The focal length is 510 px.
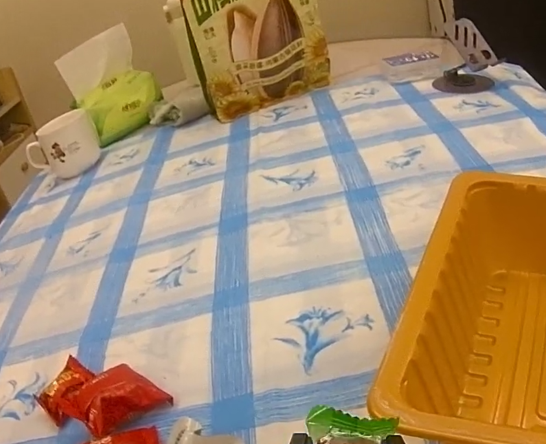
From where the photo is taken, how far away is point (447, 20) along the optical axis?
1.09 metres

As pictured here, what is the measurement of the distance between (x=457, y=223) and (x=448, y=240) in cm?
2.0

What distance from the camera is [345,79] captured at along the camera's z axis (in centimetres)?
79.3

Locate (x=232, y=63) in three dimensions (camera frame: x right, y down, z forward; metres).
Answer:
(-0.061, -0.225, 0.707)

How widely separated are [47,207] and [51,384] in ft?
1.32

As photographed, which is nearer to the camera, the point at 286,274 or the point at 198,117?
the point at 286,274

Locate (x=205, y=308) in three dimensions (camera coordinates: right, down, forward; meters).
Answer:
(-0.053, 0.065, 0.391)

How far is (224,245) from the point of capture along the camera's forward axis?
45.9 cm

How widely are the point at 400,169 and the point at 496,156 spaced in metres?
0.10

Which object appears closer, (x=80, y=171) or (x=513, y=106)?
(x=513, y=106)

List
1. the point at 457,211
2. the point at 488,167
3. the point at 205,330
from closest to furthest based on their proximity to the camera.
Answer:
the point at 457,211
the point at 205,330
the point at 488,167

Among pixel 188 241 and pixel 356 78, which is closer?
pixel 188 241

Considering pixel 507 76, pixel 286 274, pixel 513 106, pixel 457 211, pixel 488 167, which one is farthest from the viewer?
pixel 507 76

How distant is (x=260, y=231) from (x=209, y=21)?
0.36m

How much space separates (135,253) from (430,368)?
33.9 cm

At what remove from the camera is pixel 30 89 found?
4.812 ft

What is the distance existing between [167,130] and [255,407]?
573mm

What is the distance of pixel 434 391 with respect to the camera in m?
0.23

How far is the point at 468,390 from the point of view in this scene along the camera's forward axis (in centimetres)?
26.5

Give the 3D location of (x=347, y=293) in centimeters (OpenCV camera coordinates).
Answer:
(5.4, 5.1, 36.4)

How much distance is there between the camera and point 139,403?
30.6 cm

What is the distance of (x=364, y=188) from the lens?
0.49m

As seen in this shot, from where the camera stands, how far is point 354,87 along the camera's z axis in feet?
2.45
